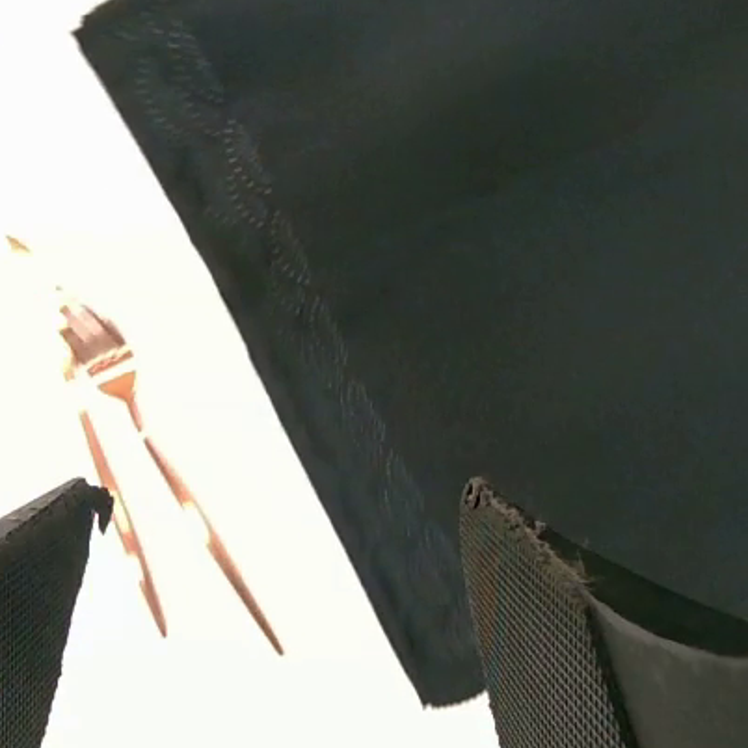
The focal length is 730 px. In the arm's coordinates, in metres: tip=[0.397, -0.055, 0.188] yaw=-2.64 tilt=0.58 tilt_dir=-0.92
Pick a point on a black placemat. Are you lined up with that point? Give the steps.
Black placemat: pixel (564, 216)
Where the gripper would land: (330, 322)
Error right in the picture ≈ 0.094 m
Error up in the picture ≈ 0.047 m
Picture right, in the arm's axes = (cos(yaw), sin(yaw)) = (cos(-2.64), sin(-2.64)) = (-0.877, -0.481)
Picture up, in the arm's axes = (-sin(yaw), cos(yaw)) = (0.481, -0.877)
Move = error right × picture right + error up × picture up = 0.094 × (-0.877, -0.481) + 0.047 × (0.481, -0.877) = (-0.060, -0.086) m
New position = tip + move = (0.397, -0.055) + (-0.060, -0.086) = (0.337, -0.141) m
Distance to move = √((-0.060)² + (-0.086)²) = 0.105 m
Lined up (within 0.02 m)? 0.105 ≥ 0.02, so no
